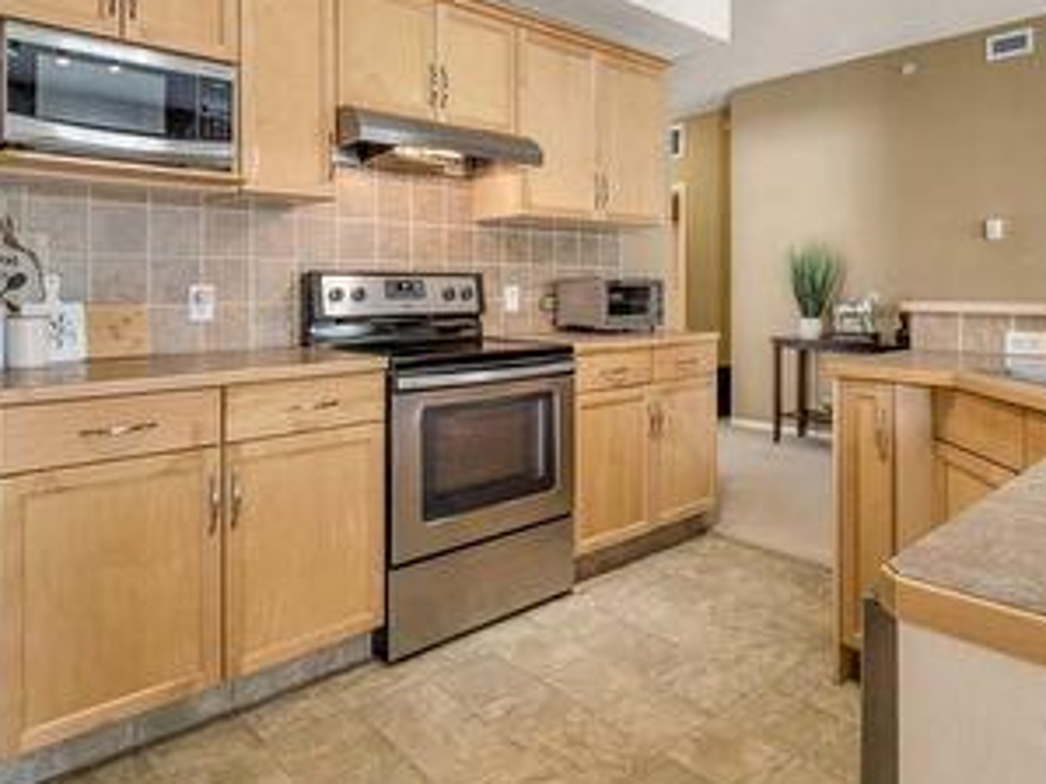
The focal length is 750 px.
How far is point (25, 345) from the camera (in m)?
1.957
